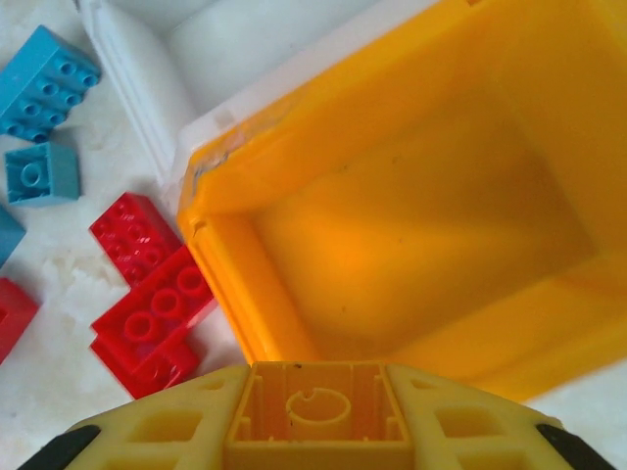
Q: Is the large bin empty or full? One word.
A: Empty
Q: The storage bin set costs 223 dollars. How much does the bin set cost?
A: The bin set costs 223 dollars.
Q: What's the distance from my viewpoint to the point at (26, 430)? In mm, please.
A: 241 mm
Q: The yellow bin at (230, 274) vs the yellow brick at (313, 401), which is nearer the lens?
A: the yellow brick
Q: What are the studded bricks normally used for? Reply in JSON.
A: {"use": "building toy structures"}
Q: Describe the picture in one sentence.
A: A yellow gripper holds a yellow-orange toy brick near an empty orange-yellow bin, with red and blue toy bricks scattered on a pale surface to the left.
